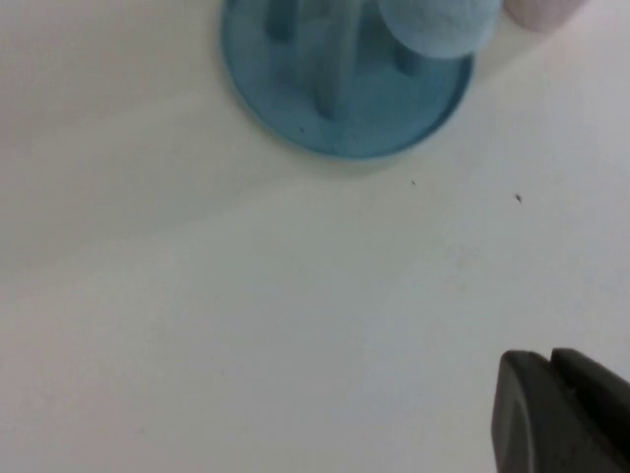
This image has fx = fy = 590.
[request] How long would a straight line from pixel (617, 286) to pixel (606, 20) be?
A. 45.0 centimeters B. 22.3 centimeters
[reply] B.
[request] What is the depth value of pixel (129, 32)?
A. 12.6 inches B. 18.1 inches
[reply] B.
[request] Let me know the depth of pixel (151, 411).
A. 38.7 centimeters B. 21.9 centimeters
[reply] A.
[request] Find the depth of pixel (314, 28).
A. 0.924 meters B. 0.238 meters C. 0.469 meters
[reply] C.
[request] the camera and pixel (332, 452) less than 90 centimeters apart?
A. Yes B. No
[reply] A.
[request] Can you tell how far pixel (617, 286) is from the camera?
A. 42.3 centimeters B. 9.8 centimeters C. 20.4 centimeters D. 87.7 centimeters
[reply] A.
